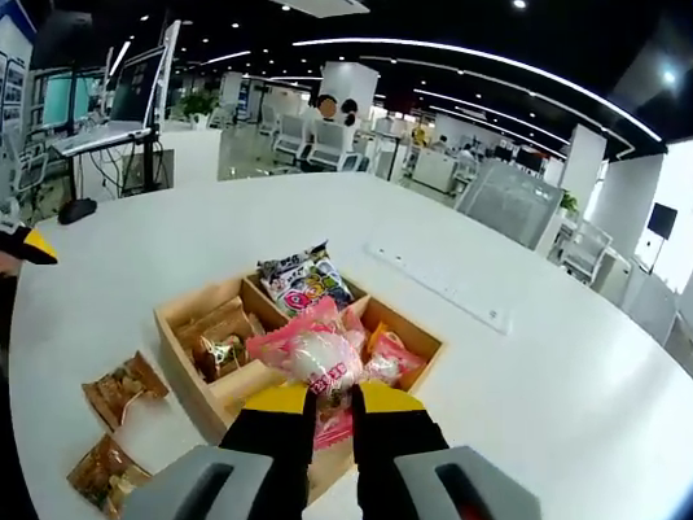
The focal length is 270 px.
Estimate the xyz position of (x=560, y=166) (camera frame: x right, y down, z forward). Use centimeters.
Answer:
(442.5, -190.0, 409.3)

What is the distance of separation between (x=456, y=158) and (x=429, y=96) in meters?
1.63

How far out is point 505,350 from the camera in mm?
329

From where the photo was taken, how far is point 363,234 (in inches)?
22.12

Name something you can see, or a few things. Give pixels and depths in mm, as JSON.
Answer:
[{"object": "pink marshmallow packet", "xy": [314, 355], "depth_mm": 111}, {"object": "wooden divided tray", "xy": [184, 332], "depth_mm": 201}]

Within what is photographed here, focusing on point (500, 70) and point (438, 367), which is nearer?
point (438, 367)

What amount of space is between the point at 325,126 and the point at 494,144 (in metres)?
4.06

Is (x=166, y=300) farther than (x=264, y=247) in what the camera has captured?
No

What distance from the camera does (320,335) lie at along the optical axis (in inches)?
4.80

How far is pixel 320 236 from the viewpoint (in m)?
0.50

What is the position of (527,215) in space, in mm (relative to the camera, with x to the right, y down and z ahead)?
(796, -191, 995)

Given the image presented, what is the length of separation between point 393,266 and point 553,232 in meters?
2.75

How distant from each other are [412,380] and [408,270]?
0.27m

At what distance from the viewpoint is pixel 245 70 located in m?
4.72

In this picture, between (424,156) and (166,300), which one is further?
(424,156)

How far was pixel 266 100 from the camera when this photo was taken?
15.704ft

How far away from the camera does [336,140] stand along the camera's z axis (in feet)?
9.67

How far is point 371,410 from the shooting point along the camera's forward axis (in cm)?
8.2
